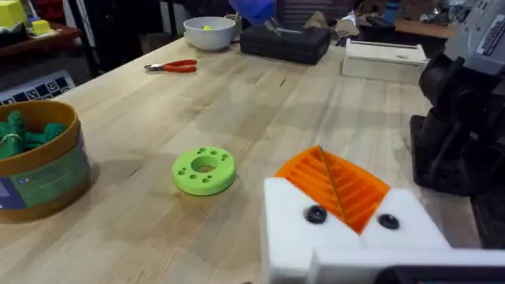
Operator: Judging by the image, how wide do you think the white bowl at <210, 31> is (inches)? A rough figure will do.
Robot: 6 inches
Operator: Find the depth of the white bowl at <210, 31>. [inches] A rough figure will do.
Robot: 31 inches
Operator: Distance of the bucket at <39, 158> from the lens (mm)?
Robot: 309 millimetres
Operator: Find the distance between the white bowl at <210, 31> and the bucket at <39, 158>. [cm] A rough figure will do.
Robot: 59 centimetres
